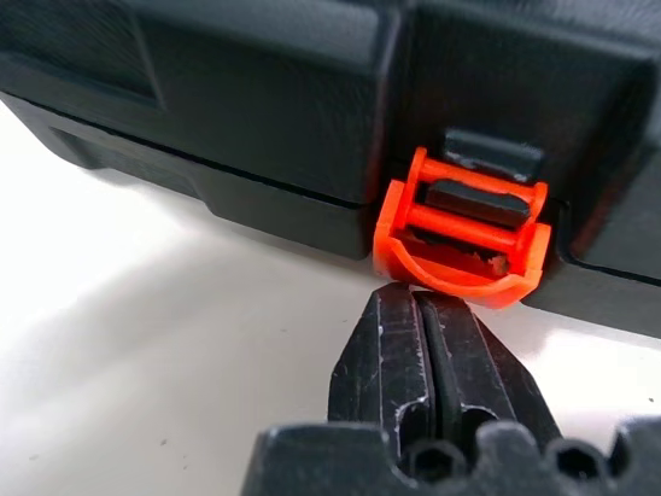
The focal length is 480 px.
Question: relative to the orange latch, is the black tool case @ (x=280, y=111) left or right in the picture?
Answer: left

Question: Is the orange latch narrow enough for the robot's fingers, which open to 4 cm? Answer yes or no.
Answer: yes

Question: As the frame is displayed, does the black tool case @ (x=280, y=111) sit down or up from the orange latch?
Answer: up

